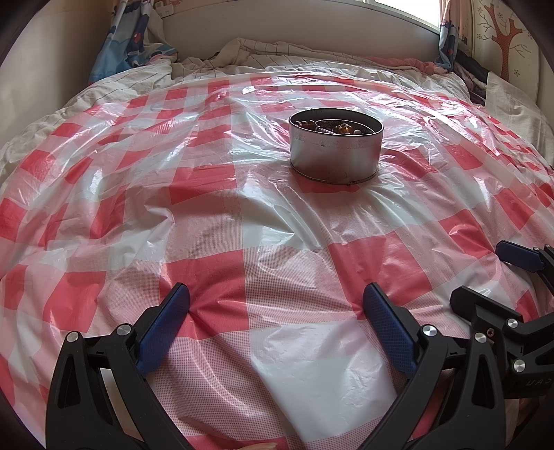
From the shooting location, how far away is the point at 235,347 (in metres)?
0.084

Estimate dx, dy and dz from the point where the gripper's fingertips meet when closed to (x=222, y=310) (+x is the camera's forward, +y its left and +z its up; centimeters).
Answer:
(-3.2, 2.6, -0.8)

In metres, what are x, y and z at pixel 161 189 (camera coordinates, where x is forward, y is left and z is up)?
(0.161, 0.096, 0.030)

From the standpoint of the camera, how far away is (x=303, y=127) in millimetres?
209

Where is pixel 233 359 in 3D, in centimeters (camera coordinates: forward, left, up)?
(8.2, 1.9, -6.1)

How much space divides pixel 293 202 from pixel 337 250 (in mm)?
53

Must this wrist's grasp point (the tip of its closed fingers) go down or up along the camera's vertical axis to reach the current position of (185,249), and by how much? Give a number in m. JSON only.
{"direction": "up", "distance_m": 0.019}

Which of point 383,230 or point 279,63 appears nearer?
point 383,230

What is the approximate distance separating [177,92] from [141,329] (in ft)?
1.900

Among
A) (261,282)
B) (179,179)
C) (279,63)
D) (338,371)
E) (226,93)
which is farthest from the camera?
(279,63)

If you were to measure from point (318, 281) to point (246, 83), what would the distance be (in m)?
0.523

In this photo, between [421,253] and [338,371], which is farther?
[421,253]

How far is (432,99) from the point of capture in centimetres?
44.5

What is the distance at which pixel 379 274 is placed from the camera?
0.382 feet

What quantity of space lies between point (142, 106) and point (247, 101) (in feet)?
0.991

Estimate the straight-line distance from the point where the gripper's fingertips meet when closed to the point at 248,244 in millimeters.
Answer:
28

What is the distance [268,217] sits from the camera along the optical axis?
0.148 metres

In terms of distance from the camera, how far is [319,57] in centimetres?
75.5

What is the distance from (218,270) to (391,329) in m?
0.096

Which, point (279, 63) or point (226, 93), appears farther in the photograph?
point (279, 63)

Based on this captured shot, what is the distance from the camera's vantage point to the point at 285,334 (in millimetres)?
89

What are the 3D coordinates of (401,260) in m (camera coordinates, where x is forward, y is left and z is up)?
(0.121, -0.082, -0.023)

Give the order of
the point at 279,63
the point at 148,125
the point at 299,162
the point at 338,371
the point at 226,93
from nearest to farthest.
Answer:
the point at 338,371, the point at 299,162, the point at 148,125, the point at 226,93, the point at 279,63

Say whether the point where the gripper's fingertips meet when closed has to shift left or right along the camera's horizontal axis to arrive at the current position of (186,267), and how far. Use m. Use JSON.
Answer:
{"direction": "left", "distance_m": 0.054}

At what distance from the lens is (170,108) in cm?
40.5

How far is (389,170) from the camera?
19.6cm

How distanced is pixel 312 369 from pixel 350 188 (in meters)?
0.149
